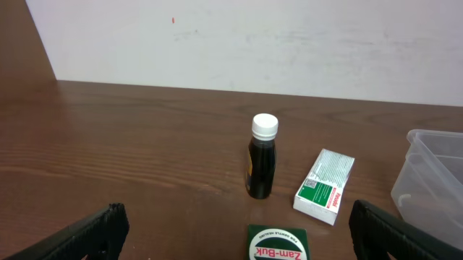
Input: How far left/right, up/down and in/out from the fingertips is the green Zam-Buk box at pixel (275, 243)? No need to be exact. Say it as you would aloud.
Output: right: forty-four millimetres, down: one hundred thirty-three millimetres, forward: ninety-one millimetres
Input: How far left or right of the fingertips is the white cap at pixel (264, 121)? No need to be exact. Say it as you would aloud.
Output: right: thirty-six millimetres
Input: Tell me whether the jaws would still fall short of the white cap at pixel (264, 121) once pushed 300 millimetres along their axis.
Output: no
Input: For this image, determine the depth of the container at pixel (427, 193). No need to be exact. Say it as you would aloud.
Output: two hundred fifty-two millimetres
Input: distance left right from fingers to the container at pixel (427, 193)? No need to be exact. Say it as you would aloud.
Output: right: two hundred eleven millimetres
